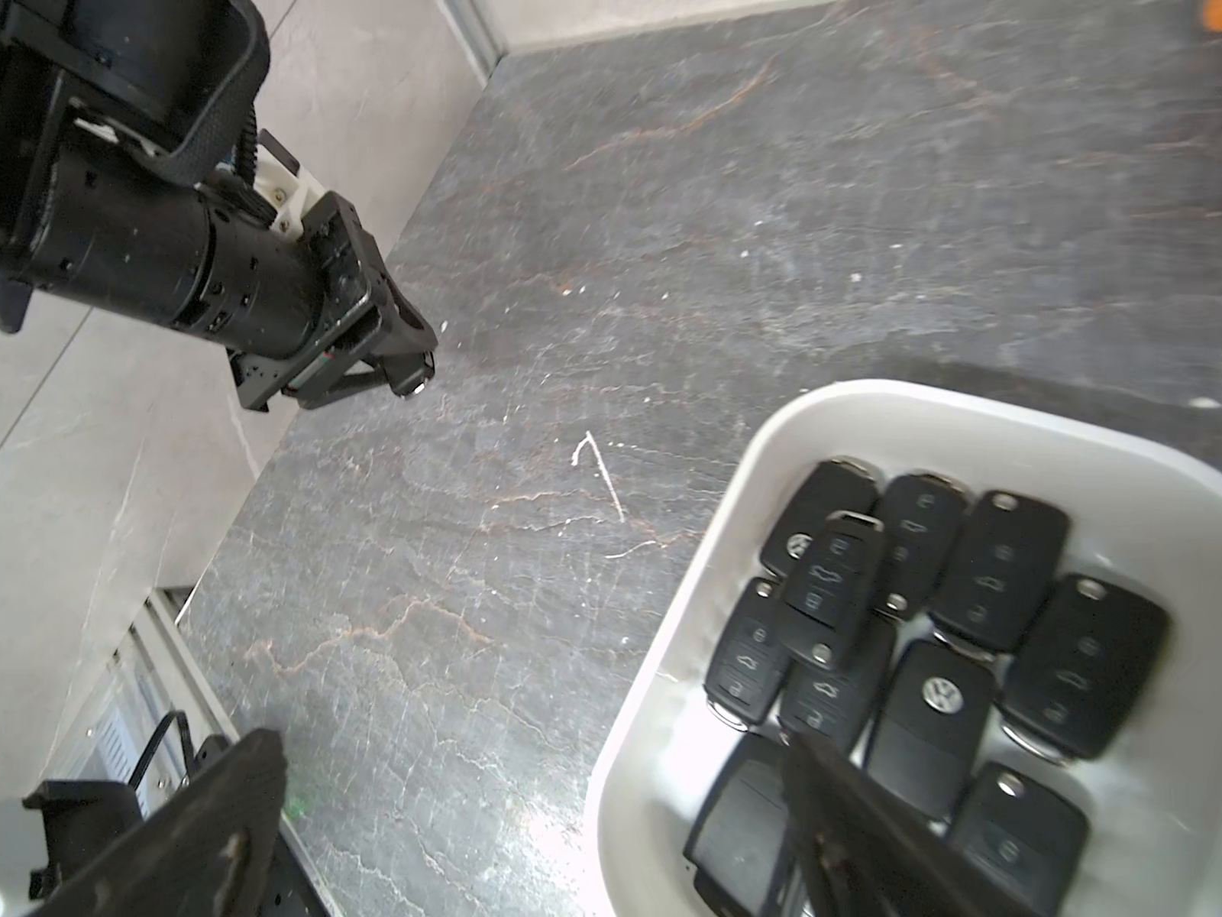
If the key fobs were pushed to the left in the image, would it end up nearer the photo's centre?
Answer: yes
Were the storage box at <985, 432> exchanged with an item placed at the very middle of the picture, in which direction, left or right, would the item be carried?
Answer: right
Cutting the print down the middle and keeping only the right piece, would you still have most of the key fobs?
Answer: yes
